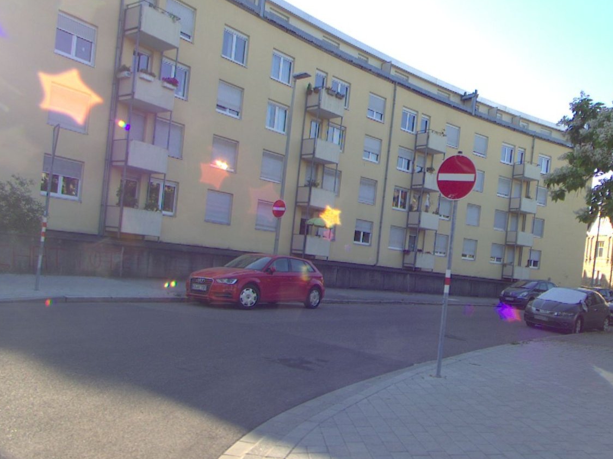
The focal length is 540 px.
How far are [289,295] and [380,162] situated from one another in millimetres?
23959

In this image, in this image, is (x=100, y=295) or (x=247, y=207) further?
(x=247, y=207)

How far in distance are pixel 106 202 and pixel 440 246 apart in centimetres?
2455

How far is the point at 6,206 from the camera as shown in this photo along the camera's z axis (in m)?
19.9

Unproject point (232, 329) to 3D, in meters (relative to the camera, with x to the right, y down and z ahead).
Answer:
(-1.30, 1.75, 9.91)

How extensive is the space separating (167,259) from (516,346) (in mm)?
11751

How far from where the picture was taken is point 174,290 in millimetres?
15894

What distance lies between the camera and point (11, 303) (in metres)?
11.3

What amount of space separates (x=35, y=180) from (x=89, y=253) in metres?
8.53

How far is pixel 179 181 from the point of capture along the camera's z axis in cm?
2802

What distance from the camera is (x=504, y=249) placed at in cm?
4391

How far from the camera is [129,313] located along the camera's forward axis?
1132cm

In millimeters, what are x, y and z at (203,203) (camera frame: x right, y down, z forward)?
(-5147, -1221, 28952)

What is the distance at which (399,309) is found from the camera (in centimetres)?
1845

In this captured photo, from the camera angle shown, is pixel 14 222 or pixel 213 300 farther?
pixel 14 222

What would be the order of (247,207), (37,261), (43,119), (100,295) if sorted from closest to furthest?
1. (100,295)
2. (37,261)
3. (43,119)
4. (247,207)

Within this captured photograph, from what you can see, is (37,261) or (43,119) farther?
(43,119)

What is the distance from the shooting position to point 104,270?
16840 millimetres

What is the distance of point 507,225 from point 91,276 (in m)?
36.0

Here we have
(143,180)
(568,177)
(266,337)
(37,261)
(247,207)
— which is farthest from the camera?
(247,207)

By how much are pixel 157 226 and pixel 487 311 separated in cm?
1513

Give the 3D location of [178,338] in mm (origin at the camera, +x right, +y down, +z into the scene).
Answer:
(-1942, 1630, 8630)

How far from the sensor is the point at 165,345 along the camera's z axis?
7.98m
